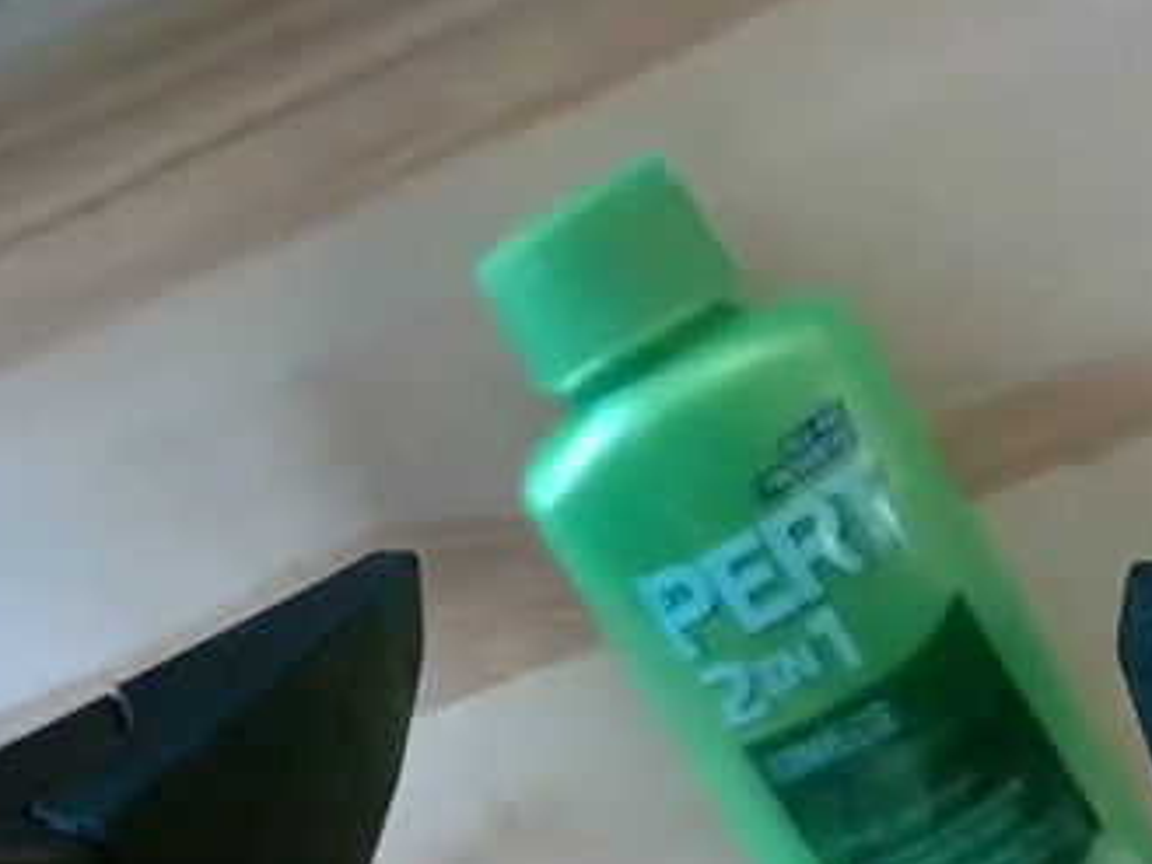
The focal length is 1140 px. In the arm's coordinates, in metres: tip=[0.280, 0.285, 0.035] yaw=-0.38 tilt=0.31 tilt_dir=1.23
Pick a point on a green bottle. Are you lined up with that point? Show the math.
Green bottle: pixel (747, 508)
Spot straight below the gripper: (777, 629)
Error right in the picture ≈ -0.003 m
Error up in the picture ≈ 0.013 m
Picture right, in the arm's axes = (cos(yaw), sin(yaw)) = (cos(-0.38), sin(-0.38)) = (0.929, -0.371)
Picture up, in the arm's axes = (-sin(yaw), cos(yaw)) = (0.371, 0.929)
Move = error right × picture right + error up × picture up = -0.003 × (0.929, -0.371) + 0.013 × (0.371, 0.929) = (0.002, 0.013) m
Goal = tip + move = (0.280, 0.285) + (0.002, 0.013) = (0.282, 0.298) m
Length of the move = √(0.002² + 0.013²) = 0.013 m
Lined up (within 0.02 m)? 0.013 < 0.02, so yes
